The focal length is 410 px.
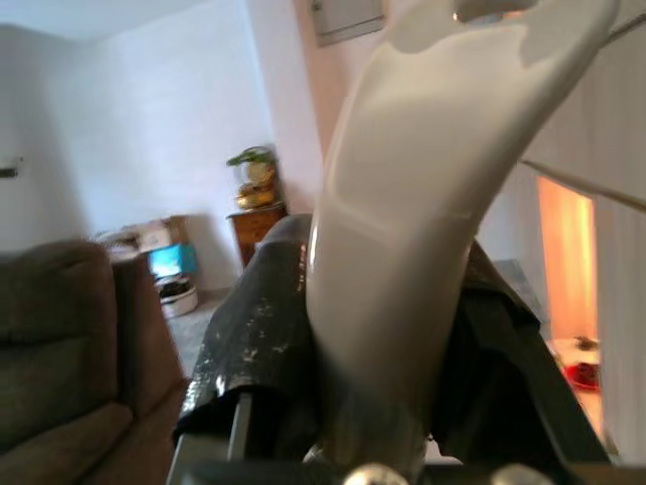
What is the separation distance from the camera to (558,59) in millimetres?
69

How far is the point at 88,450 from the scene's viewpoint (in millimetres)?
930

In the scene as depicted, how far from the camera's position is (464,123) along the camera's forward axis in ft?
0.254

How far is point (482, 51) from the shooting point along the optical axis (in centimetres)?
7.5

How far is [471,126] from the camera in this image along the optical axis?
77mm

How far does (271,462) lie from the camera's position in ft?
0.293

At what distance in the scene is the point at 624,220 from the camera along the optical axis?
0.994 metres

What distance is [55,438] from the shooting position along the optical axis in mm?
938
